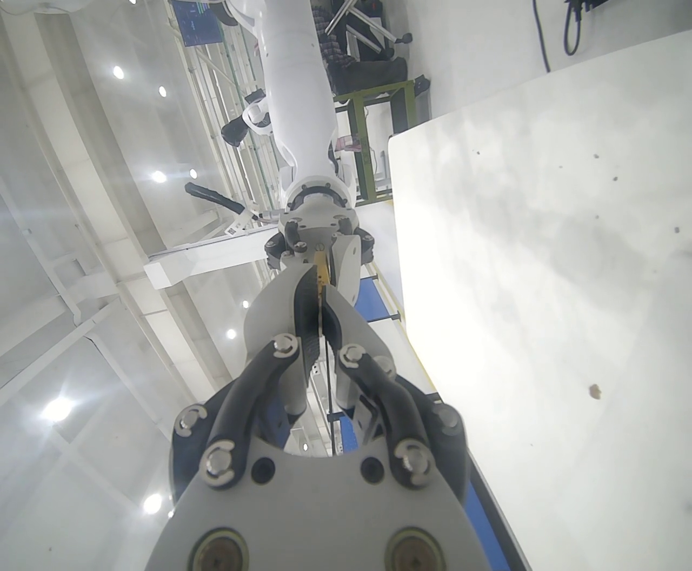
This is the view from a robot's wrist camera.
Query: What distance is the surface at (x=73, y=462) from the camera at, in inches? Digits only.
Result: 86.0
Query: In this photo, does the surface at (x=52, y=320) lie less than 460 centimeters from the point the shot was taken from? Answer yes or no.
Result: Yes.
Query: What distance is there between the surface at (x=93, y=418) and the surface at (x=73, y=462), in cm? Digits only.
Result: 41.9
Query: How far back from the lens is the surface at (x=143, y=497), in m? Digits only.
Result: 2.748
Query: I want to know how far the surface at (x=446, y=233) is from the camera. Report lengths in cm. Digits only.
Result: 41.9
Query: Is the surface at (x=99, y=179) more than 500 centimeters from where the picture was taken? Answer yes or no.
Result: No.
